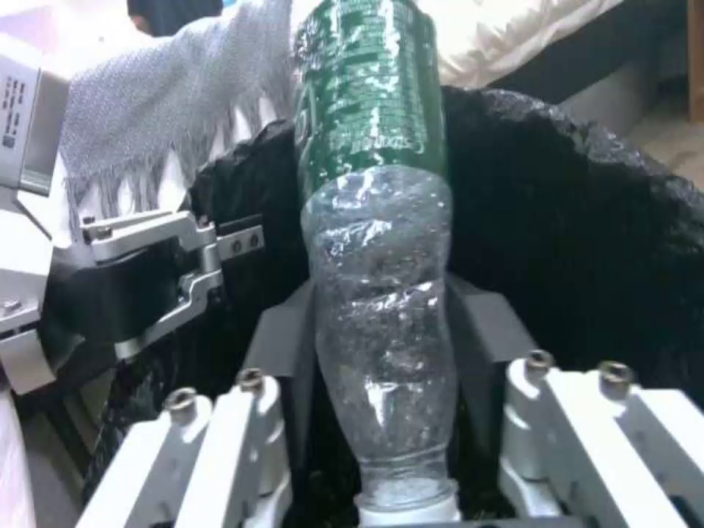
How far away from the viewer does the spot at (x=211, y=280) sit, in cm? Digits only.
19.7

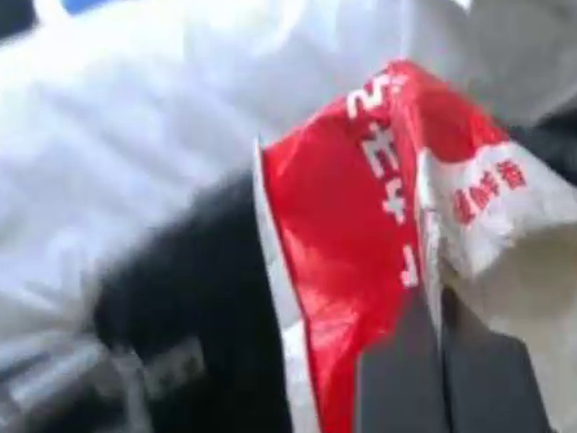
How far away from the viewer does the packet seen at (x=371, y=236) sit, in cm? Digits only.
16.0

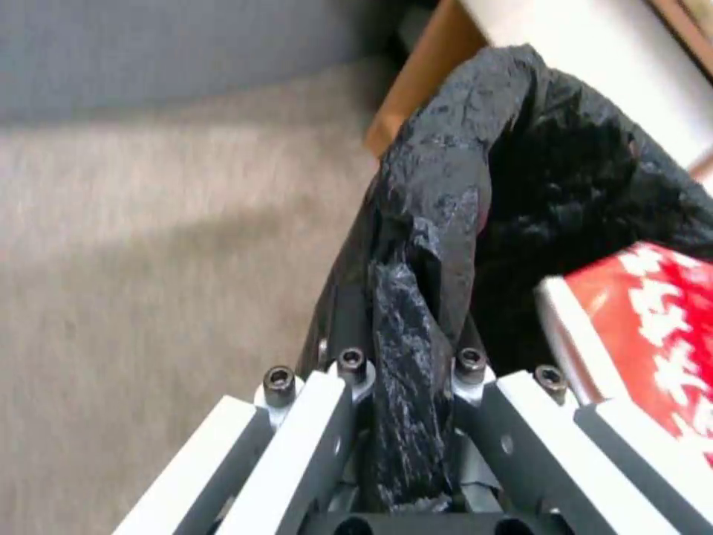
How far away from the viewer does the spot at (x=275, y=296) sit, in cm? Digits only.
62.5

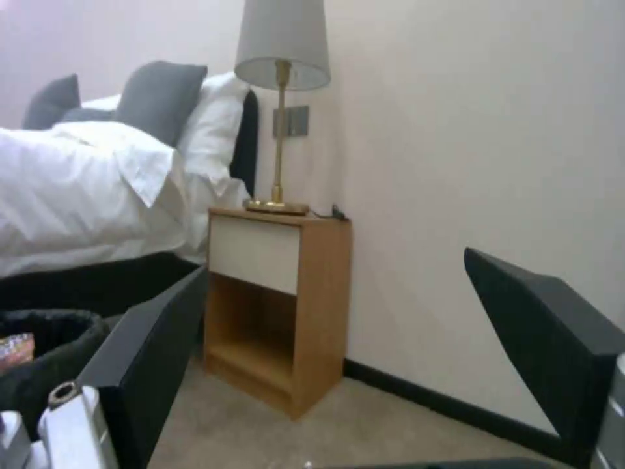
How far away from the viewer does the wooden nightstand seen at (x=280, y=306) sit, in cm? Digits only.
130.0

